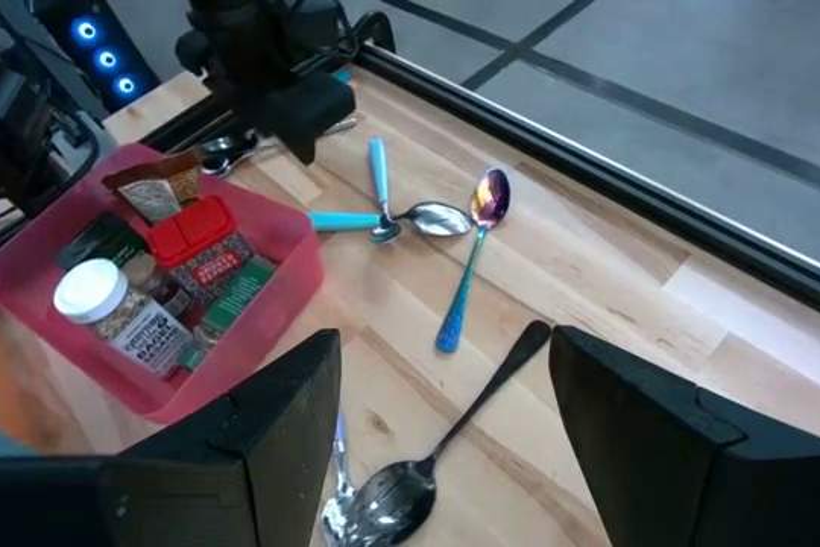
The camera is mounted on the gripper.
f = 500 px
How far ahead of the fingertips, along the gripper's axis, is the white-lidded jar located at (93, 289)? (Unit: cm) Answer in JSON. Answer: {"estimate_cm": 20.5}
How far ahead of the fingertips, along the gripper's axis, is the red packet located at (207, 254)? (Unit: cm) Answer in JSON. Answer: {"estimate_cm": 26.3}
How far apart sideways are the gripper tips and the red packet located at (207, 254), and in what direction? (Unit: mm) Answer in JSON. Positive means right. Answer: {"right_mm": -165}
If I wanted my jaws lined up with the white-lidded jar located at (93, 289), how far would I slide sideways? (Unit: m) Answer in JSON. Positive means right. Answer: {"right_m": -0.220}
